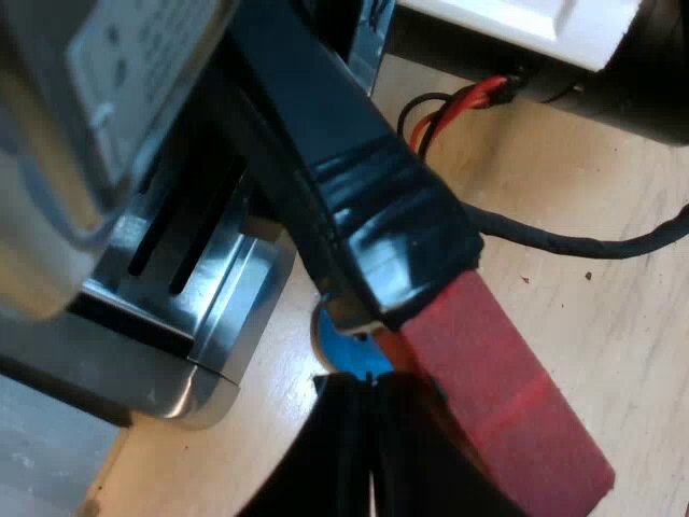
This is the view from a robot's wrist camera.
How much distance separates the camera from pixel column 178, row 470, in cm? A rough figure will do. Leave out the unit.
28

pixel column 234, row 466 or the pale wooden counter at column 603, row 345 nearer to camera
pixel column 234, row 466

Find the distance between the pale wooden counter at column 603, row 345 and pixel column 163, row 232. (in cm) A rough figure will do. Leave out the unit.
23

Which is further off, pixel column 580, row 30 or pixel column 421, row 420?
pixel column 580, row 30

